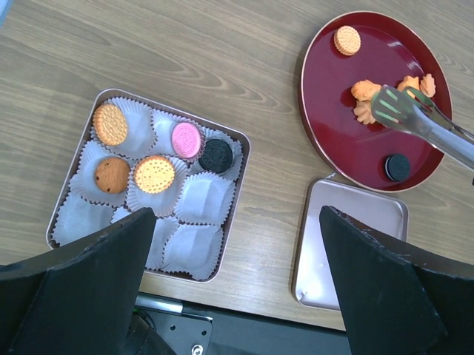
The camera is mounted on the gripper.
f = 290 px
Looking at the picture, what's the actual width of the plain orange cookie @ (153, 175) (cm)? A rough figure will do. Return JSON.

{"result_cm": 4}

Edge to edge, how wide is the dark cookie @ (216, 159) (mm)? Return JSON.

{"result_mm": 38}

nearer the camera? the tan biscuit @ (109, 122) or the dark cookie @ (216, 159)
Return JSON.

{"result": "tan biscuit"}

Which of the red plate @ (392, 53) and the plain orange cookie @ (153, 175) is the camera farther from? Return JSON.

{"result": "red plate"}

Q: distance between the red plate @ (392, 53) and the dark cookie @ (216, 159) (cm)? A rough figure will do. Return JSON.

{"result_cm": 38}

